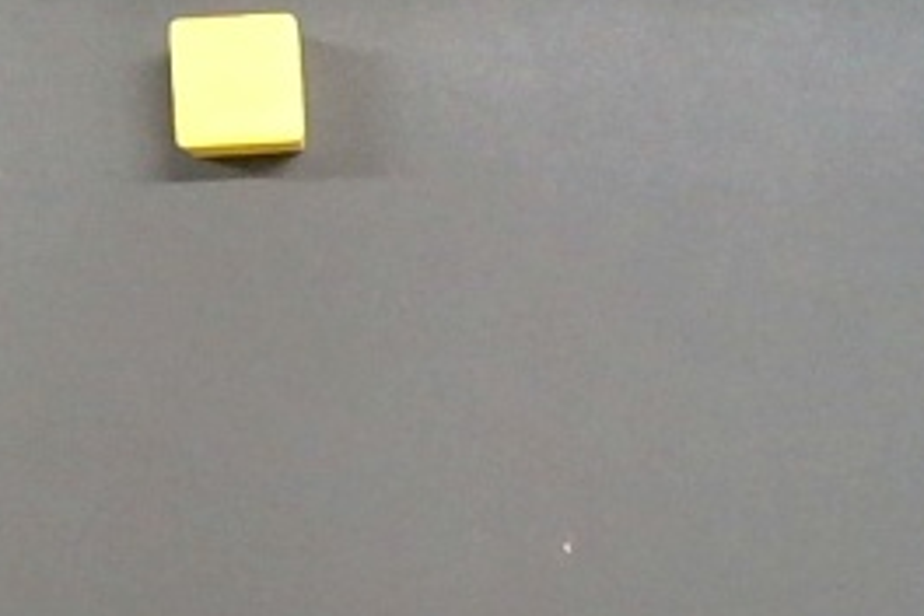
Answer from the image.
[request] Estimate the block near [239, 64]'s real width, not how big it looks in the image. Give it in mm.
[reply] I'd put it at 51 millimeters.
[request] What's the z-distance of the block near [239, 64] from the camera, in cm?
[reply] About 53.3 centimeters.
